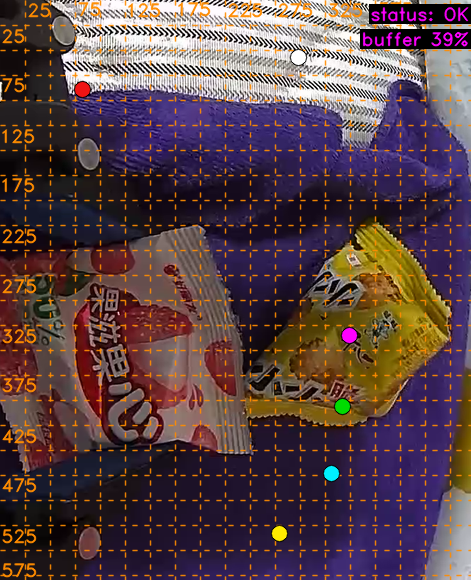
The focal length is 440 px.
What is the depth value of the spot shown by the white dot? 15.9 cm or so.
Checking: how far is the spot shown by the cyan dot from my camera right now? Close to 18.5 cm.
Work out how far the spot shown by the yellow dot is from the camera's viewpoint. The depth is 18.2 cm.
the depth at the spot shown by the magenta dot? Its depth is about 13.0 cm.
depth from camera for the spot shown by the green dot Approximately 15.5 cm.
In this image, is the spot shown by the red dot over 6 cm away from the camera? yep
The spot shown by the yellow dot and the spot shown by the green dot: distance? Estimated: 7.8 cm.
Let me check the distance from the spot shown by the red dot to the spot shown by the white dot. Roughly 8.4 cm in a straight line.
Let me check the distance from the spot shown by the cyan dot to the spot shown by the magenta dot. 9.0 cm or so.
